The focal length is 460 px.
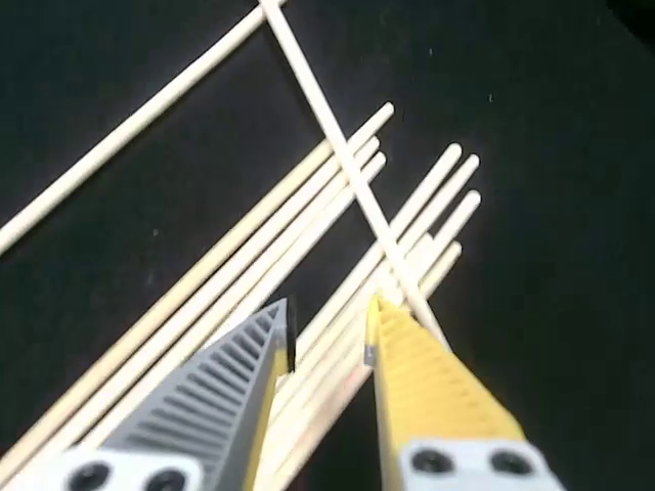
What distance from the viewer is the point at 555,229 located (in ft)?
0.653

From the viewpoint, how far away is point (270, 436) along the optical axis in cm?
16.3

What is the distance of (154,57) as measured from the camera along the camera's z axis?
17.6cm

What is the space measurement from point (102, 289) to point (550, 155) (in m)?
0.188

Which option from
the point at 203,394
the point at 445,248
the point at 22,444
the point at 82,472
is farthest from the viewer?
the point at 445,248

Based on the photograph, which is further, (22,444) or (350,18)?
(350,18)

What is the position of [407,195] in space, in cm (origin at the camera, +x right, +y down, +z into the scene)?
(3.7, -1.8, 18.9)

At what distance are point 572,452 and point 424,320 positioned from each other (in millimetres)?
83

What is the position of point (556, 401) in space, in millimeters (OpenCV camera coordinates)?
(97, 65, 189)

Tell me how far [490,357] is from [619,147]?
0.374 ft

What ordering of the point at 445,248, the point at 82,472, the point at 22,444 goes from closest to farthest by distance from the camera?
the point at 82,472 < the point at 22,444 < the point at 445,248

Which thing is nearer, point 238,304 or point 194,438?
point 194,438

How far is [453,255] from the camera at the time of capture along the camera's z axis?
7.43 inches

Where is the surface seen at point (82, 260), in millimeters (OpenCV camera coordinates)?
(-81, 7, 161)

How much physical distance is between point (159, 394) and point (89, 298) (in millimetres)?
81

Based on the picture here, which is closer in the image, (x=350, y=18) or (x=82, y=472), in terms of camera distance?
(x=82, y=472)

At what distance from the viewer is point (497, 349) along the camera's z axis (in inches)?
7.37

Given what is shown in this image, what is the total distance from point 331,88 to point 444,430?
0.142 metres

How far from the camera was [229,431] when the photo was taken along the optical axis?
0.084 metres

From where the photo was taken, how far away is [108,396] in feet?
0.507

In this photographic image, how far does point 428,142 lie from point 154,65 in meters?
0.112

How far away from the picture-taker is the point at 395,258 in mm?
182

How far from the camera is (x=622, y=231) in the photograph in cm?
20.6
